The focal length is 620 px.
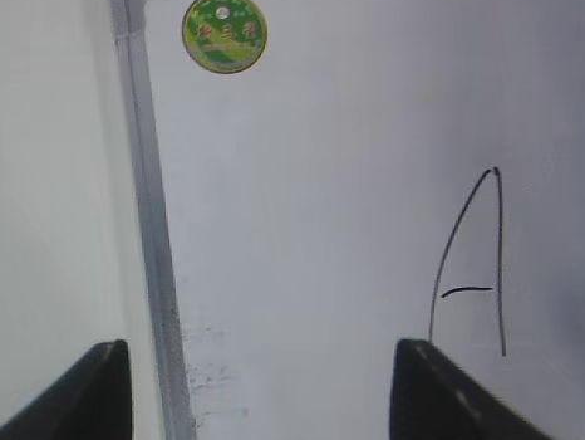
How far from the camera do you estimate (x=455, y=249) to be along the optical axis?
15.94 inches

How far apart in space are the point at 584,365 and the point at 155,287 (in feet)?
0.92

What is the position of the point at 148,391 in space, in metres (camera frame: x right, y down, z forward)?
(-0.085, 0.101, 0.360)

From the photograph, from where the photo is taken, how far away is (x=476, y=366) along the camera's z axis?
39.8 cm

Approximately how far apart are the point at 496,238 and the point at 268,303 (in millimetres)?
156

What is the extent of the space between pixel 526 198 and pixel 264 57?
19.5cm

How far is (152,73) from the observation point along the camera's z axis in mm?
376

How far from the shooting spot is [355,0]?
1.348 ft

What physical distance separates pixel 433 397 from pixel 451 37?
1.206ft

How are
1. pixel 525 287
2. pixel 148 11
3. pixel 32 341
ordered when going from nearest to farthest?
1. pixel 32 341
2. pixel 148 11
3. pixel 525 287

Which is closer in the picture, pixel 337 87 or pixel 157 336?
pixel 157 336

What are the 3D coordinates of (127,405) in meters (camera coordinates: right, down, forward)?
(-0.031, 0.035, 0.114)

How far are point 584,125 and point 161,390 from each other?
0.33 metres

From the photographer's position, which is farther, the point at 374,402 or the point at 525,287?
the point at 525,287

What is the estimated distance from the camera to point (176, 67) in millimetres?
380

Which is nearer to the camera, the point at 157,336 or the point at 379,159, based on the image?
the point at 157,336

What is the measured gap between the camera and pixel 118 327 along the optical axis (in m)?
0.36

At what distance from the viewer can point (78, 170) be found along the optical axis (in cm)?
36.7

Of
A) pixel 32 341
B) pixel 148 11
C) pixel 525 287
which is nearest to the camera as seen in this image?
pixel 32 341

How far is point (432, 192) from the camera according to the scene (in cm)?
40.6

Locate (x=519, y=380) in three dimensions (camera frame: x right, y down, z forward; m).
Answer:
(0.142, 0.101, 0.403)

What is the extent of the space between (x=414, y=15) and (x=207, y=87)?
0.485 feet

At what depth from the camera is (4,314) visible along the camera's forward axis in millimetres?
349
